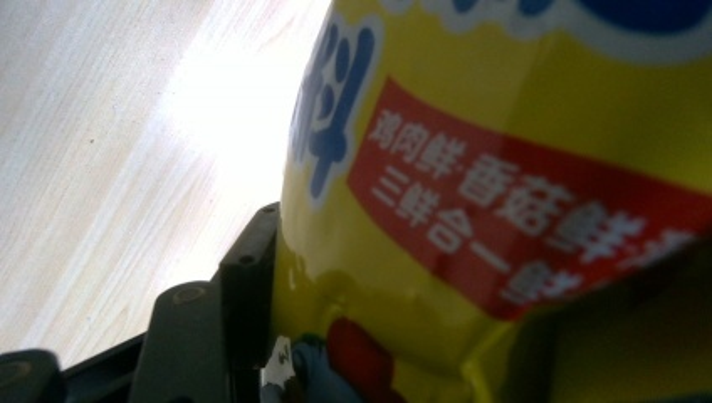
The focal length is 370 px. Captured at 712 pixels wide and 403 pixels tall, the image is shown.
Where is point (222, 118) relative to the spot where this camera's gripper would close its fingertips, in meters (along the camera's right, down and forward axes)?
(-0.091, -0.058, 0.114)

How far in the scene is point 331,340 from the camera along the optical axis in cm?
6.8

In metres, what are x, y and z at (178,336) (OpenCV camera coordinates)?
(-0.035, 0.027, 0.071)

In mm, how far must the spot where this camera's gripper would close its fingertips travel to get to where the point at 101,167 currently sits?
158

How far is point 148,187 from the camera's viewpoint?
8.24 inches

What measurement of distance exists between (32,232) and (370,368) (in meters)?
0.188

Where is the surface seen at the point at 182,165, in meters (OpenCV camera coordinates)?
(-0.104, -0.021, 0.218)

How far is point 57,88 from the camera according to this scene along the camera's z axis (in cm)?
14.7

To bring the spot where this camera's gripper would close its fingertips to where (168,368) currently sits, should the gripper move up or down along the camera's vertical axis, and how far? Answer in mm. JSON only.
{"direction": "down", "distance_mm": 23}

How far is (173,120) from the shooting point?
8.12 inches

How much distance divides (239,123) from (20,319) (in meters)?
0.156

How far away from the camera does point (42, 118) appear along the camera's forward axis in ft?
0.485

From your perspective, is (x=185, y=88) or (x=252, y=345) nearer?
(x=252, y=345)

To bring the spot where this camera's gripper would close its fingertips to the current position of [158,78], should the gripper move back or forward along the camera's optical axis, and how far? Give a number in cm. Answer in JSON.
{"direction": "forward", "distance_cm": 7.7}

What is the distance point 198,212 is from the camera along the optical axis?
23.3 cm

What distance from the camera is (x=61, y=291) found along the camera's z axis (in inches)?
7.84

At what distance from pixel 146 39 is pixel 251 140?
0.085 metres

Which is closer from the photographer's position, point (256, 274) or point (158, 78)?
point (256, 274)

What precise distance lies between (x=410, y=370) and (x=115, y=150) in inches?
7.53

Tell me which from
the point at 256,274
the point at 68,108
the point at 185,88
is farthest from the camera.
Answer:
the point at 185,88

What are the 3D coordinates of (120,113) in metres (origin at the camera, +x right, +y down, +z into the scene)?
(-0.116, -0.043, 0.179)

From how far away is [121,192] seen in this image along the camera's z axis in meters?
0.201

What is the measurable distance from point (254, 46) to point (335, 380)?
0.701 ft

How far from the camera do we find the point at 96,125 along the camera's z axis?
171 millimetres

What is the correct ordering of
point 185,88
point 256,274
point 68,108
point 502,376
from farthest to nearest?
point 185,88
point 68,108
point 256,274
point 502,376

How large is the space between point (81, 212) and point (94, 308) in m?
0.062

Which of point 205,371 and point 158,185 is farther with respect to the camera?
point 158,185
